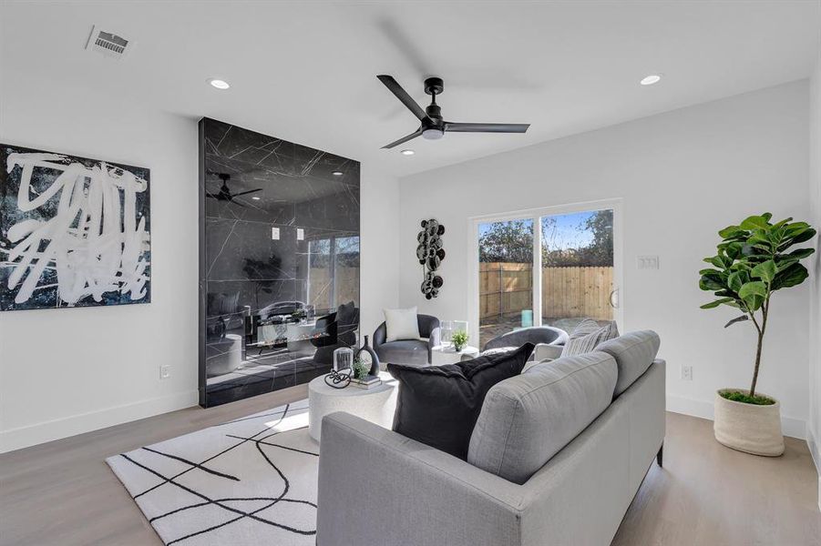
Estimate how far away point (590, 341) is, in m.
2.438
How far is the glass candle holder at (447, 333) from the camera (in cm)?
447.3
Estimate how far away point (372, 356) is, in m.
2.830
